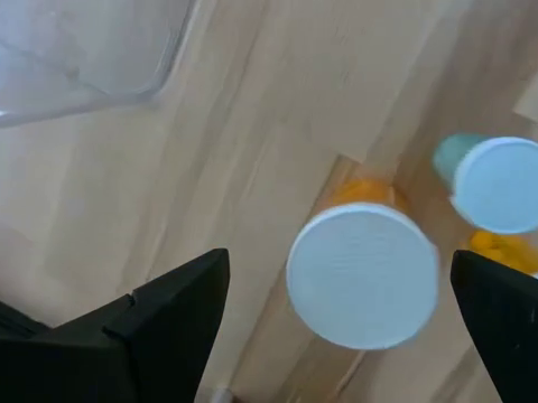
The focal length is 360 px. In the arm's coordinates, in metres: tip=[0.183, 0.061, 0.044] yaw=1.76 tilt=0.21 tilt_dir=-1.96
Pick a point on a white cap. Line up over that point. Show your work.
White cap: pixel (363, 263)
Going straight down, the gripper lands at: (355, 239)
Gap right in the picture ~ 0.003 m
Gap up in the picture ~ -0.011 m
Picture right, in the arm's axes = (cos(yaw), sin(yaw)) = (cos(1.76), sin(1.76)) = (-0.188, 0.982)
Picture up, in the arm's axes = (-sin(yaw), cos(yaw)) = (-0.982, -0.188)
Move = gap right * picture right + gap up * picture up = 0.003 * (-0.188, 0.982) + (-0.011) * (-0.982, -0.188) = (0.010, 0.005) m
Target = tip + move = (0.183, 0.061) + (0.010, 0.005) = (0.193, 0.066) m
Distance to move = sqrt(0.010**2 + 0.005**2) = 0.011 m
Lined up to begin with (within 0.02 m)? 0.011 < 0.02, so yes
